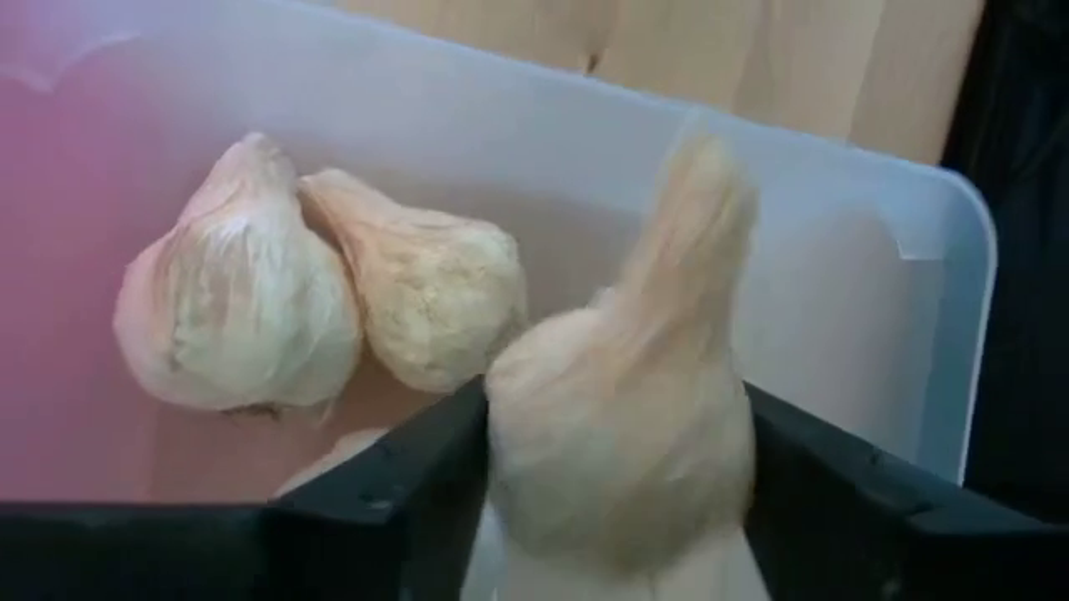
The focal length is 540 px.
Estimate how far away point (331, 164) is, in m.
0.143
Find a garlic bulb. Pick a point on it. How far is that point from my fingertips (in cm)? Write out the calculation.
Where the fingertips would meet: pixel (589, 400), depth: about 11.0 cm
Garlic bulb: pixel (431, 259), depth: about 11.2 cm
Forward = object depth - fingertip depth = 11.2 - 11.0 = 0.2 cm
Right of the fingertips: about -3.2 cm
Down from the fingertips: about -2.9 cm
Total distance = sqrt(forward^2 + right^2 + down^2) = sqrt(0.2^2 + (-3.2)^2 + (-2.9)^2) = 4.3 cm
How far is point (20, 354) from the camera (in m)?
0.125
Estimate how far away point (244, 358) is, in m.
0.099
